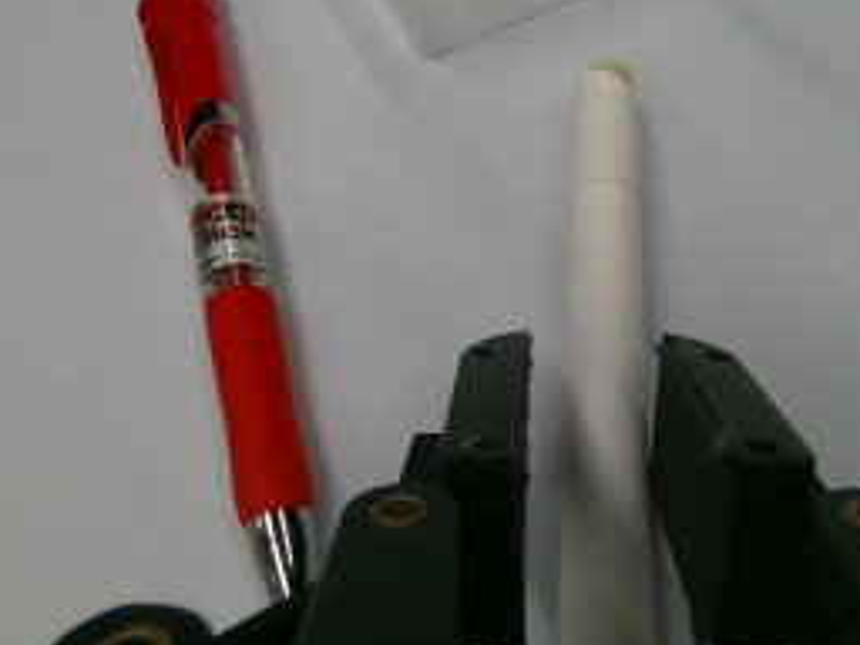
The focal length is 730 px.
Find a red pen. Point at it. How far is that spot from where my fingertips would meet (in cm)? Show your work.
Where the fingertips would meet: pixel (577, 381), depth ≈ 11.2 cm
Red pen: pixel (270, 478), depth ≈ 11.1 cm
Ahead = object depth − fingertip depth = 11.1 − 11.2 = -0.1 cm
Right of the fingertips ≈ -4.7 cm
Down from the fingertips ≈ 1.5 cm
Straight-line distance = √(ahead² + right² + down²) = √((-0.1)² + (-4.7)² + 1.5²) = 4.9 cm
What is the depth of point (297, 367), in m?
0.125
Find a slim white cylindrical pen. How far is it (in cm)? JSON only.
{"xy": [606, 579], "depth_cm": 8.2}
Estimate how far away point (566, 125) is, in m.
0.144
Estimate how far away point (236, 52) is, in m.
0.157
